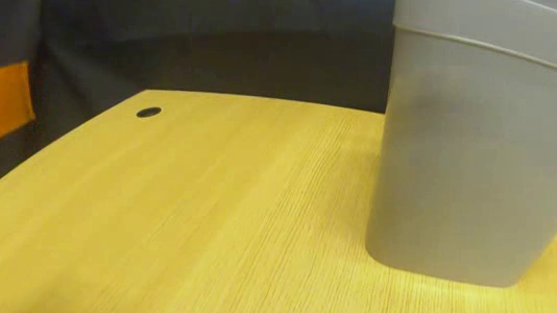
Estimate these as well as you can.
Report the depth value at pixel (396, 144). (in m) 0.255m
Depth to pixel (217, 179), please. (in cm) 45.0cm
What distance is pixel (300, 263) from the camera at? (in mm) 313mm
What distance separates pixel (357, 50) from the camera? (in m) 0.588m
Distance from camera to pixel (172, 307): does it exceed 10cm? yes
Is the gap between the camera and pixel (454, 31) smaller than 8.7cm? no
